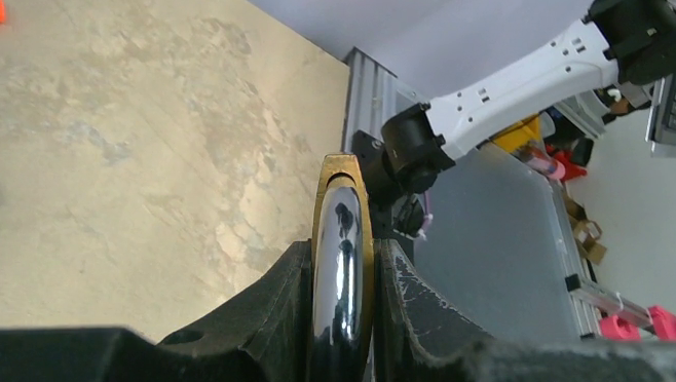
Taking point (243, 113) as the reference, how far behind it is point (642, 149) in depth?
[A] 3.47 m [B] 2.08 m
B
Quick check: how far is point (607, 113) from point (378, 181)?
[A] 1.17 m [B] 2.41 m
A
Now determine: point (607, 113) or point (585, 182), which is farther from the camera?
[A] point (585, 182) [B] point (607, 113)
A
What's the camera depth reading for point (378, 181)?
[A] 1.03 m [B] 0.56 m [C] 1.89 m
B
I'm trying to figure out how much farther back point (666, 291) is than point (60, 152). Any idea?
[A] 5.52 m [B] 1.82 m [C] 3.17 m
B
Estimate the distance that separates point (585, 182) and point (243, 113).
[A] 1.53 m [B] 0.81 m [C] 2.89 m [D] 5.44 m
C
